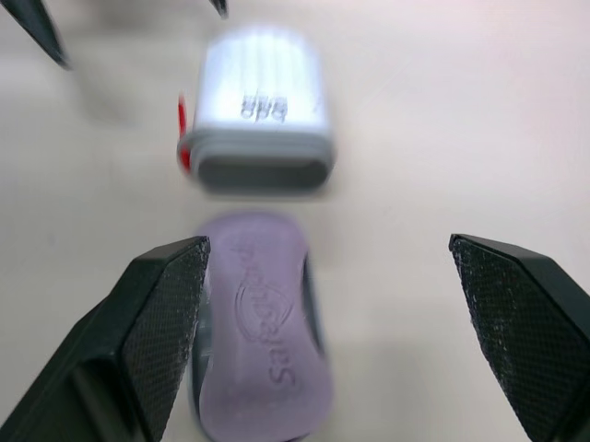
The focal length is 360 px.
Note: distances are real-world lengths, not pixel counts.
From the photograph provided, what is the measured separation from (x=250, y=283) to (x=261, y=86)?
0.091 metres

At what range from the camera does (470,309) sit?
0.308ft

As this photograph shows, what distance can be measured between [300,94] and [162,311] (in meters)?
0.128

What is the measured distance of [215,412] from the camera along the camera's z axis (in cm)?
10.8

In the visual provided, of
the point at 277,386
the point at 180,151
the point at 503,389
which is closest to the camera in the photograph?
the point at 503,389

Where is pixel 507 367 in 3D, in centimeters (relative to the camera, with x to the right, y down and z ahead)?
(4.5, 3.1, 7.6)

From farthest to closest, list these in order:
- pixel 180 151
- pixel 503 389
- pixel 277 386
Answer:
pixel 180 151 → pixel 277 386 → pixel 503 389

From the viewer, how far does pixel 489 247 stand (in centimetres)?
8.3

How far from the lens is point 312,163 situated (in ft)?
0.525

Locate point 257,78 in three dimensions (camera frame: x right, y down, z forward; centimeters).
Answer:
(-1.8, -6.6, 16.6)

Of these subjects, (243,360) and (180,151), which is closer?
(243,360)

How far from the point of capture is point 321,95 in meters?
0.175

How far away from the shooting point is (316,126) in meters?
0.158

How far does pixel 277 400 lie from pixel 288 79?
0.136 meters

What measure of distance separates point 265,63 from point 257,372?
0.138 metres

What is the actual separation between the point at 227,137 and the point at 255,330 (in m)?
0.078

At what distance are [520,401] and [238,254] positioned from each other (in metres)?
0.095

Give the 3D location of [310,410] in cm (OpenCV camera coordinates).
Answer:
(0.4, 6.0, 11.4)

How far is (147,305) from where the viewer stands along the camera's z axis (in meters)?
0.063

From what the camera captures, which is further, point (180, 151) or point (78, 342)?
point (180, 151)

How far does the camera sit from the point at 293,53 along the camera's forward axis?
18.2cm

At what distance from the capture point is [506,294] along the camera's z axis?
76 mm

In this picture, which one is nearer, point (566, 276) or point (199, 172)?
point (566, 276)
